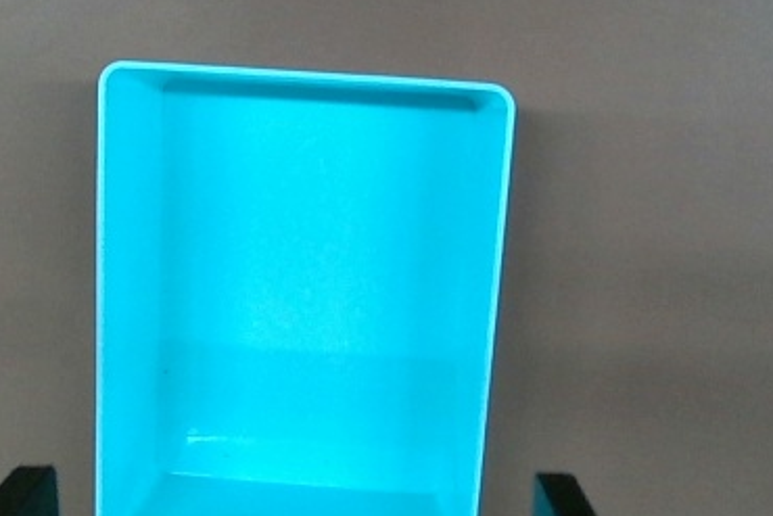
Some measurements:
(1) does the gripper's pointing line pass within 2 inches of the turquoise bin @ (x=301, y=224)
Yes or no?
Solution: Yes.
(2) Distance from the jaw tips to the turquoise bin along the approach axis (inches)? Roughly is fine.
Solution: 16
